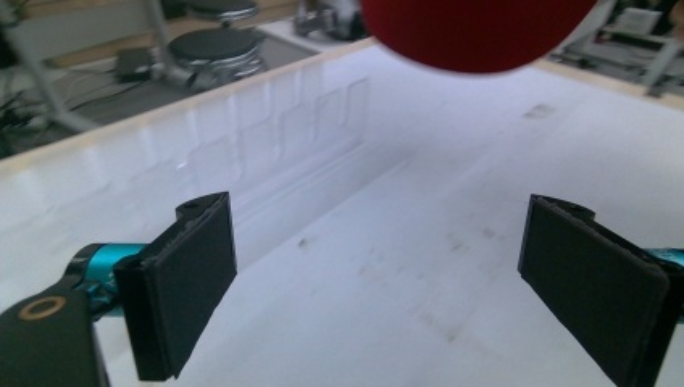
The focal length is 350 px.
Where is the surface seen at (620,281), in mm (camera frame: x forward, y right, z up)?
(65, 52, -16)

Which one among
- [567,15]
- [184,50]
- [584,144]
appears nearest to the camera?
[567,15]

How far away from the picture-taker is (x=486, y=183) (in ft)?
1.068

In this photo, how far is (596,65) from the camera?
2687mm

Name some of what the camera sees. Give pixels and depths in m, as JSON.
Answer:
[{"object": "cap", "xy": [476, 33], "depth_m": 0.202}]

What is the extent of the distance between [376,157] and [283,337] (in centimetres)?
20.1

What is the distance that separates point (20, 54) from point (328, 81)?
1532 mm

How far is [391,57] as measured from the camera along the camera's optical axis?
561 mm

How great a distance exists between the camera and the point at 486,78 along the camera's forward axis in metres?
0.507

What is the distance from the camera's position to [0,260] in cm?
19.5

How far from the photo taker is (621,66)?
8.526 ft

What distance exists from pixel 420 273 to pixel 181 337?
201 millimetres

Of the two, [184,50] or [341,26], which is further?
[341,26]

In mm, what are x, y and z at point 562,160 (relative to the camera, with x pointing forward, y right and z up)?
(356, 225, 34)

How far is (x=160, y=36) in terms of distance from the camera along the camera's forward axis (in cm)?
170.5

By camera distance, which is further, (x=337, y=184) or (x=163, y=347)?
(x=337, y=184)

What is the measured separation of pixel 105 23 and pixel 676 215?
200.6 centimetres

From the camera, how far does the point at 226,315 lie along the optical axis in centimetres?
22.0
